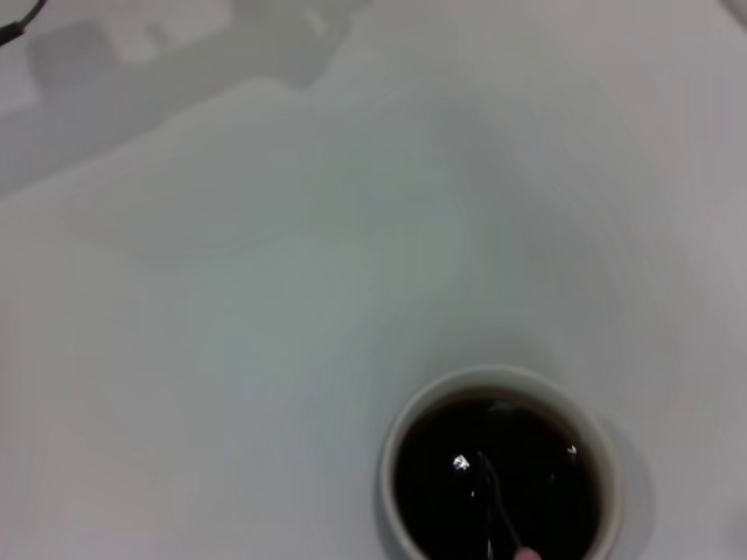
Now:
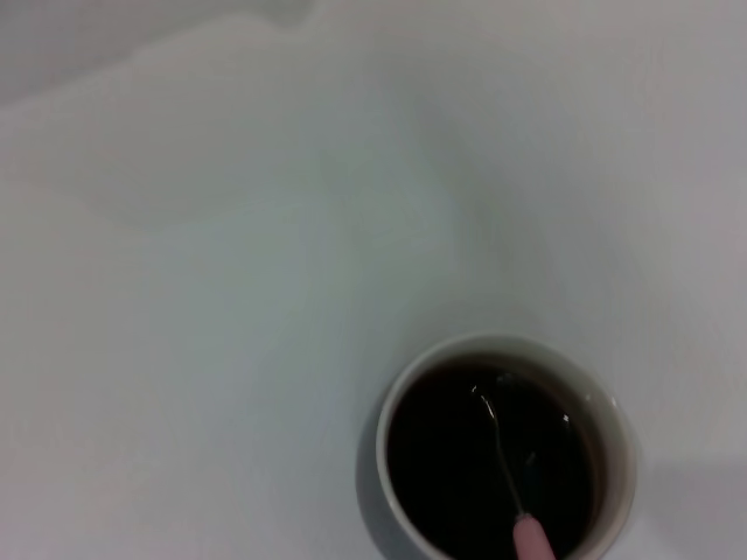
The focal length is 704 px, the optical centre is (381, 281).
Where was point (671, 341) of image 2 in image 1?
[670, 368]
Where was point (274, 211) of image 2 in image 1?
[293, 268]
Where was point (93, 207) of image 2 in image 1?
[134, 274]
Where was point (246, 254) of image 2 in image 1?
[269, 308]
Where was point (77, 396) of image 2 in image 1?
[122, 444]
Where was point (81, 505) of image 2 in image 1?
[126, 544]
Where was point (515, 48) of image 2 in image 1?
[509, 105]
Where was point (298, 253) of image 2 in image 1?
[315, 305]
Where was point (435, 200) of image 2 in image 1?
[440, 248]
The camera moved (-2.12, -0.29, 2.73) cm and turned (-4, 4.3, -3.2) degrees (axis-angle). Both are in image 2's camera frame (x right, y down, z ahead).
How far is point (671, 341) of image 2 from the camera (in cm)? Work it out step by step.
Same point in image 1: (670, 368)
Lens distortion: small
Without the rotation = (670, 368) rotated by (4, -4.3, 3.2) degrees = (605, 331)
Parallax in x = 605 - 671 = -66 px
Pixels from centre = 605 - 381 = 224 px
Depth = (focal length * move right - pixels from centre * move ahead) / parallax = (704 * (-2.12) - 224 * 2.73) / (-66) = (-1492.48 - 611.52) / (-66) = -2104 / (-66) = 31.9 cm
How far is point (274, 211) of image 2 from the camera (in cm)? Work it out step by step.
Same point in image 1: (293, 268)
Lens distortion: small
Without the rotation = (293, 268) rotated by (4, -4.3, 3.2) degrees = (241, 212)
Parallax in x = 241 - 274 = -33 px
Pixels from centre = 241 - 381 = -140 px
Depth = (focal length * move right - pixels from centre * move ahead) / parallax = (704 * (-2.12) - (-140) * 2.73) / (-33) = (-1492.48 - (-382.2)) / (-33) = -1110.28 / (-33) = 33.6 cm
